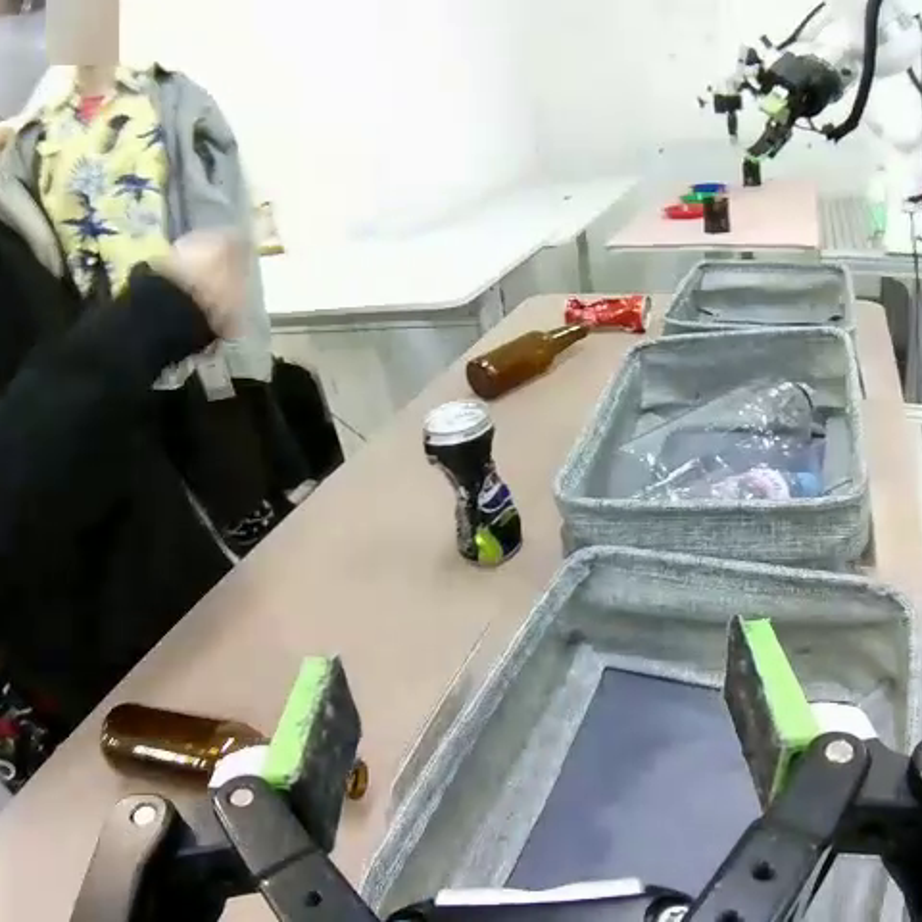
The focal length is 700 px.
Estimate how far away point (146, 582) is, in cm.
66.1
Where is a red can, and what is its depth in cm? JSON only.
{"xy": [606, 310], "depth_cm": 97.3}
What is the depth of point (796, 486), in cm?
54.3
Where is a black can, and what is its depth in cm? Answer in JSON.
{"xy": [473, 481], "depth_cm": 53.5}
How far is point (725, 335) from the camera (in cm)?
64.8
